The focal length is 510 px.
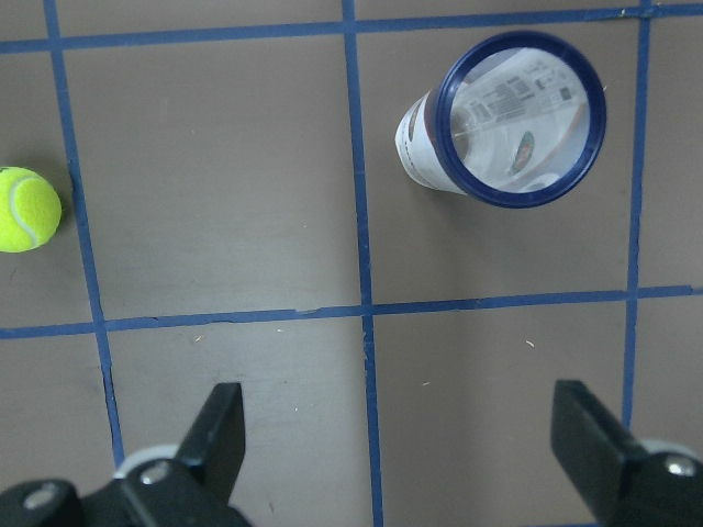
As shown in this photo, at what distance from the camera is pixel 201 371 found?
0.47m

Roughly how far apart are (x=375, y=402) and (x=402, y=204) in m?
0.18

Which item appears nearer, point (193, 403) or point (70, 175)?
point (70, 175)

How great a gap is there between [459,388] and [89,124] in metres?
0.39

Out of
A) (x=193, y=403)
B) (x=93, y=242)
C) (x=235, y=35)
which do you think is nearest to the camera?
(x=235, y=35)

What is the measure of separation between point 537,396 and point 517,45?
0.35 meters

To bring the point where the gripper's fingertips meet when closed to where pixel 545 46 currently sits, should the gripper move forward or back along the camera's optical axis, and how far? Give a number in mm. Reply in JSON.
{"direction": "forward", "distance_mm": 57}

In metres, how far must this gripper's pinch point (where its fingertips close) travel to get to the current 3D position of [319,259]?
0.30

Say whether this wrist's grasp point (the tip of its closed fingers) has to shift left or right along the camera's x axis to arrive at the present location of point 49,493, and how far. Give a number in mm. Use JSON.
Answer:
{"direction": "left", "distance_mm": 67}

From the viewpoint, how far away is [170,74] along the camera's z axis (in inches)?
16.44

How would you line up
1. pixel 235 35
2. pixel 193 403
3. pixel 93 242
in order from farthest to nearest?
pixel 193 403, pixel 93 242, pixel 235 35

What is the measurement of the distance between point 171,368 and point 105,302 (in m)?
0.08

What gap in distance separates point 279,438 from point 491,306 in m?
0.23

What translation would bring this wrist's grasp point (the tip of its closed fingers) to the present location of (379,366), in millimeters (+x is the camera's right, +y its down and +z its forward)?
(6, 57, 310)

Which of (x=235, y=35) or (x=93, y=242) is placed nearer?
(x=235, y=35)

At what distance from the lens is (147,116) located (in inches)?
16.67

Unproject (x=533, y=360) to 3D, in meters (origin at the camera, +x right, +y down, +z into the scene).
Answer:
(0.158, 0.091, 0.471)

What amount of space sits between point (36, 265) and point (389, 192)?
0.31 m

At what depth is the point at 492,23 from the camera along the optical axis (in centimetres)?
41.5

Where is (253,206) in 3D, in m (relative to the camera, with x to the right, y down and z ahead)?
(-0.092, -0.047, 0.439)

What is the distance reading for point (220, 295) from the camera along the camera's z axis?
45.4cm

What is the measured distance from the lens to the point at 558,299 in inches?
18.12

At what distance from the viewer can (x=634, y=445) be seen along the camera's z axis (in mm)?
109

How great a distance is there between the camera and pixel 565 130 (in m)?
0.24

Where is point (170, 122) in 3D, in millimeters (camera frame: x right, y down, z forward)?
(-157, -115, 425)

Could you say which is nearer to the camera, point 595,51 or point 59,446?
point 595,51

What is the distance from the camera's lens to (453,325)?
1.519 ft
